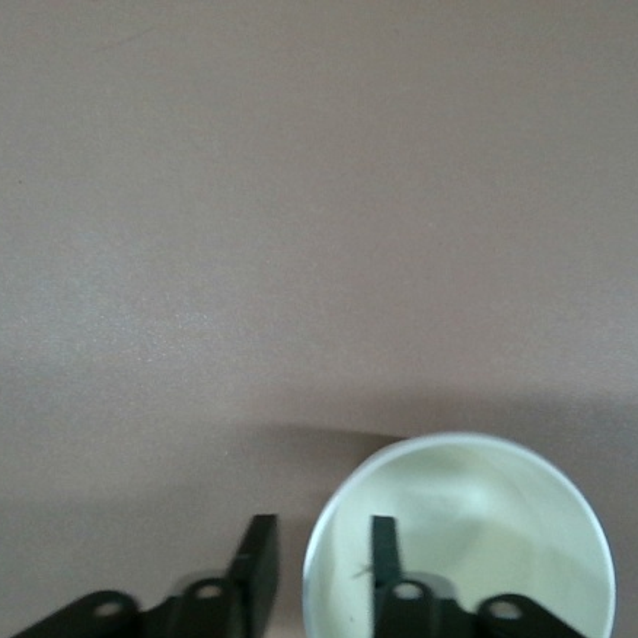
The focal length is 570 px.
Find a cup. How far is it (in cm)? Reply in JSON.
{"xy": [490, 516], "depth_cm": 20.3}
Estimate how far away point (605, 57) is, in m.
0.229
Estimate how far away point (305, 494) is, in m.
0.217
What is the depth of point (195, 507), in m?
0.215
